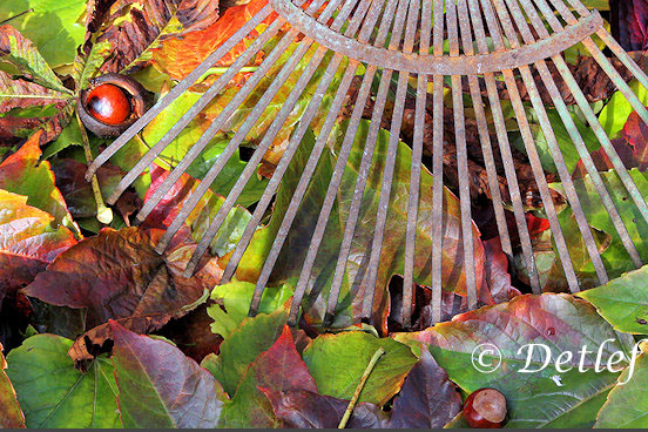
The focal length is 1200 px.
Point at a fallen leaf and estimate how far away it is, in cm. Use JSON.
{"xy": [126, 279], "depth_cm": 73.0}
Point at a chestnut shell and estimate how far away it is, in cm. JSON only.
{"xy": [132, 95], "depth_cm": 80.2}
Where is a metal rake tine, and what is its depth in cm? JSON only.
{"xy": [364, 167], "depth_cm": 72.1}
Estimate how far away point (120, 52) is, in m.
0.810
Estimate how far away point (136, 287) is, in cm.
73.1
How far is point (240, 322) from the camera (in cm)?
71.6
